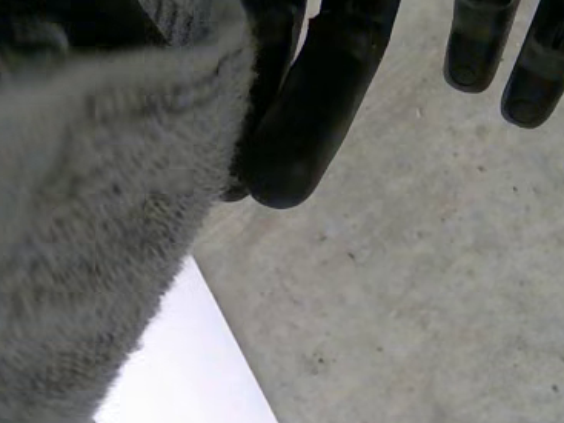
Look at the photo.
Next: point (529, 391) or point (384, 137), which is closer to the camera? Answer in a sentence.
From the camera's viewpoint, the closer of point (529, 391) and point (384, 137) is point (529, 391).

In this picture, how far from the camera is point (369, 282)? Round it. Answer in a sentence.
The camera sees point (369, 282) at a depth of 25 inches.

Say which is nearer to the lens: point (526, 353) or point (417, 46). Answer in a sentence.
Weighing point (526, 353) against point (417, 46) for camera distance, the nearer is point (526, 353).

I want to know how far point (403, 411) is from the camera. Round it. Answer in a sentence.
Relative to the camera, point (403, 411) sits at a depth of 23 inches.

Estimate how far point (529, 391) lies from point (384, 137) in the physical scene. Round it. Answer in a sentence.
Measured point to point, point (384, 137) and point (529, 391) are 12 inches apart.

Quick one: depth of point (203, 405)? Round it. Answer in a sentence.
Point (203, 405) is at a depth of 22 inches.

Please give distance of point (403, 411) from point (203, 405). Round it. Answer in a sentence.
In the real scene, point (403, 411) and point (203, 405) are separated by 8 inches, point to point.

